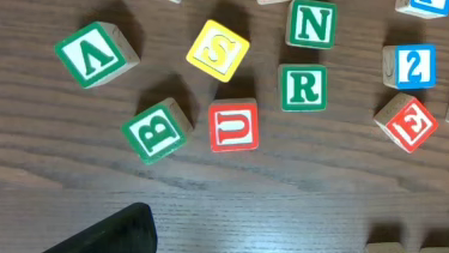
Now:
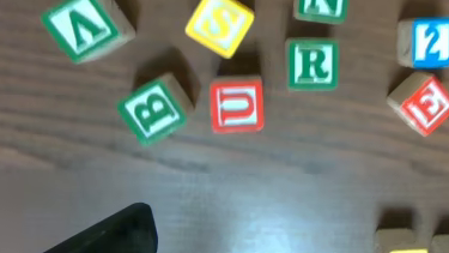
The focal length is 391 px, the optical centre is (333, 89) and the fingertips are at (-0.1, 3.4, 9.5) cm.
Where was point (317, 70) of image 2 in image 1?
[308, 92]
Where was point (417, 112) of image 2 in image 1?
[401, 130]
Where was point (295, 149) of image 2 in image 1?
[288, 167]
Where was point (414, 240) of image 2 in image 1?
out of view
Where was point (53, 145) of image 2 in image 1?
[61, 166]
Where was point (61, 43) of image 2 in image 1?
[72, 70]
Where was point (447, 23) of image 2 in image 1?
[427, 48]
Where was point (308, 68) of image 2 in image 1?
[299, 91]
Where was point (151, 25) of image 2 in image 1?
[154, 54]
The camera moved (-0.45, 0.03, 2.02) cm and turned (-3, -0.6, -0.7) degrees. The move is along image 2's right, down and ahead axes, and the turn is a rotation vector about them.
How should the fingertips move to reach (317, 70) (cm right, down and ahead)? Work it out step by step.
In image 1: (308, 92)
Lens distortion: small
With the camera's turn undone = (308, 92) rotated by (3, 0.6, 0.7) degrees = (312, 71)
Parallax in x = 312 − 317 = -5 px, too small to triangulate
Depth ≈ 23.9 cm
Right of the camera = (x − centre x) × depth / focal length = (317 − 333) × 23.9 / 391 = -1.0 cm
Down from the camera = (y − centre y) × depth / focal length = (70 − 89) × 23.9 / 391 = -1.2 cm
Offset = (right, down, depth) − fingertips = (-1.0, -1.2, 23.9) − (-0.1, 3.4, 9.5) = (-0.9, -4.6, 14.4) cm
Would the fingertips close on that exact spot? no
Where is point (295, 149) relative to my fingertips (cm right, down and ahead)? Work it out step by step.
In image 1: (288, 167)
Lens distortion: small
With the camera's turn undone = (288, 167) rotated by (3, 0.6, 0.7) degrees = (292, 145)
Parallax in y = 145 − 149 = -4 px, too small to triangulate
Depth ≈ 27.5 cm
Right of the camera = (x − centre x) × depth / focal length = (295 − 333) × 27.5 / 391 = -2.7 cm
Down from the camera = (y − centre y) × depth / focal length = (149 − 89) × 27.5 / 391 = 4.2 cm
Offset = (right, down, depth) − fingertips = (-2.7, 4.2, 27.5) − (-0.1, 3.4, 9.5) = (-2.6, 0.8, 18.0) cm
Would the fingertips close on that exact spot? no
